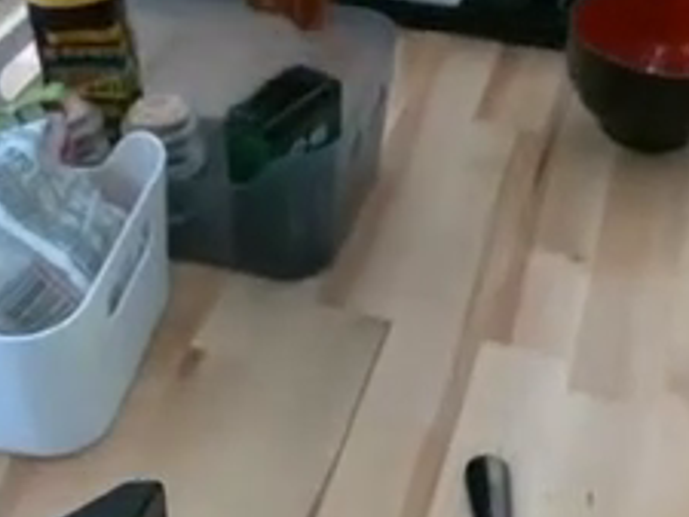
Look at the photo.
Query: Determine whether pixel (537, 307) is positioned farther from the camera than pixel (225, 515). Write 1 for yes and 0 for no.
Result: 1
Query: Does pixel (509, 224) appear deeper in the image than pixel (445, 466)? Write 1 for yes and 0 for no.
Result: 1
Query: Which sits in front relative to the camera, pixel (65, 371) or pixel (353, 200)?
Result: pixel (65, 371)
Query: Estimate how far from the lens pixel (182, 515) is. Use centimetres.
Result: 40.0
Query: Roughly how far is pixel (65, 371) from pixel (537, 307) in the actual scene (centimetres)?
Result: 23.1
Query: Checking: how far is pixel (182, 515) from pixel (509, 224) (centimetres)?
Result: 24.5
